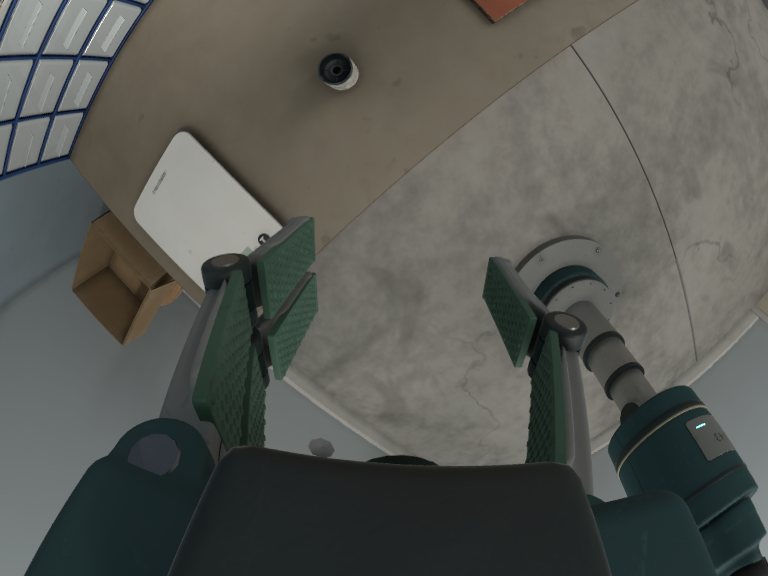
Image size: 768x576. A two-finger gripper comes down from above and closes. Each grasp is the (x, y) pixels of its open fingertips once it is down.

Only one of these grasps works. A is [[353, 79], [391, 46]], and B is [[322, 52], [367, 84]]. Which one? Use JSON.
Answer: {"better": "B", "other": "finger_hits_object"}

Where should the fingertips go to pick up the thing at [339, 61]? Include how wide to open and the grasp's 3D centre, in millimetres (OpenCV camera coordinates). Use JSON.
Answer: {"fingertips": [[322, 90], [358, 54]], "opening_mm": 57, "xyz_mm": [-48, -238, 314]}

